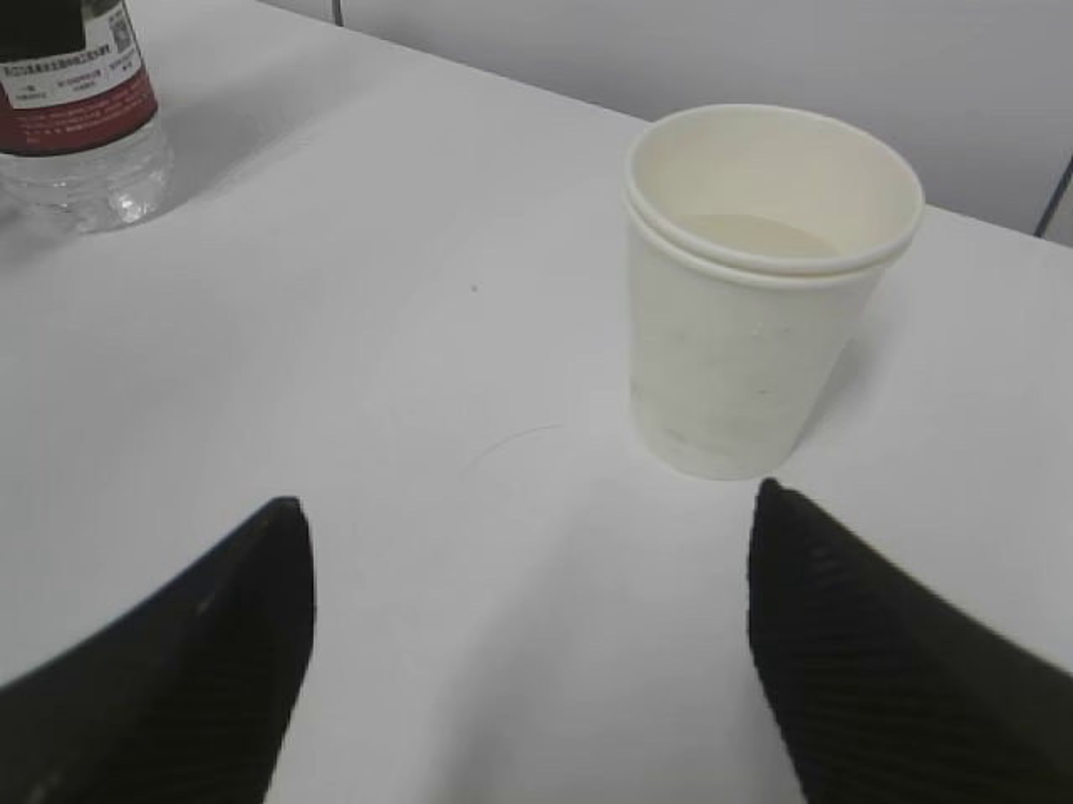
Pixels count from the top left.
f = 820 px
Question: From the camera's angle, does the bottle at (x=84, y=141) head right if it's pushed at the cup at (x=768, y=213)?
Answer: yes

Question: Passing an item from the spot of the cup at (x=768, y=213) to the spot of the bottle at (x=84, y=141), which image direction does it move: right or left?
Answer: left

